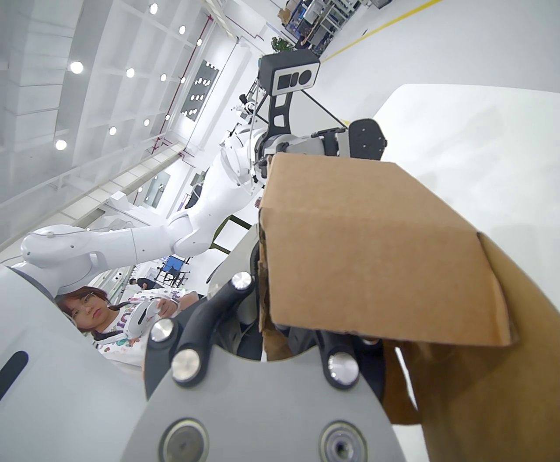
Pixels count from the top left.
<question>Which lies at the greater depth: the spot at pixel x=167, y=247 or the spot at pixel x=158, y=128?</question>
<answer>The spot at pixel x=158, y=128</answer>
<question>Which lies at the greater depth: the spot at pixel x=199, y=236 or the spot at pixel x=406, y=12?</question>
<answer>The spot at pixel x=406, y=12</answer>
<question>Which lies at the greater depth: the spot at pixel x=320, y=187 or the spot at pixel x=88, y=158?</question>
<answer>The spot at pixel x=88, y=158</answer>
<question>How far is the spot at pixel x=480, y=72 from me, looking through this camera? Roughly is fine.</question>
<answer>Roughly 0.87 metres</answer>
